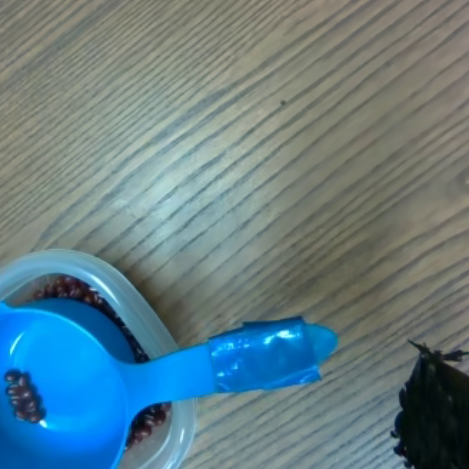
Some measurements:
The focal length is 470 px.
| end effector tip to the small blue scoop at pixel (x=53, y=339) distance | 6.2 inches |
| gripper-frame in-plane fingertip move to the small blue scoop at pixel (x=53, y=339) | left: 2.6 inches, down: 3.4 inches |
